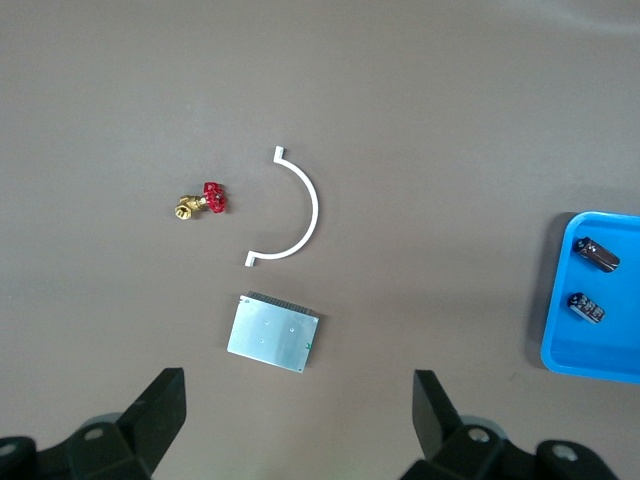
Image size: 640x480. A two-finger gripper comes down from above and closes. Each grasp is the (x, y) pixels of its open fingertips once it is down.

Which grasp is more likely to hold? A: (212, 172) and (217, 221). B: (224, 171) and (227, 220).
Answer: A

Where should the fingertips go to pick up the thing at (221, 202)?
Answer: [[208, 173], [226, 220]]

